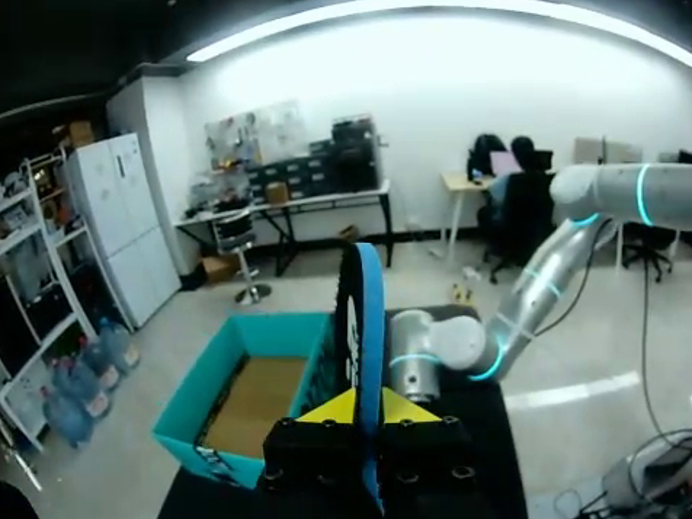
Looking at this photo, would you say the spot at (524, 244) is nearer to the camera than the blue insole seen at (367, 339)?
No.
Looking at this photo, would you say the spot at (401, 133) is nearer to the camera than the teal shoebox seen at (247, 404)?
No.
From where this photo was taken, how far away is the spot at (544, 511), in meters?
0.666 m.
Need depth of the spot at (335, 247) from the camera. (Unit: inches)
138.0 in.
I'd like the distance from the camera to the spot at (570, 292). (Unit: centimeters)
195.9 cm.
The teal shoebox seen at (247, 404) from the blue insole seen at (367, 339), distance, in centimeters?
70.2 cm.
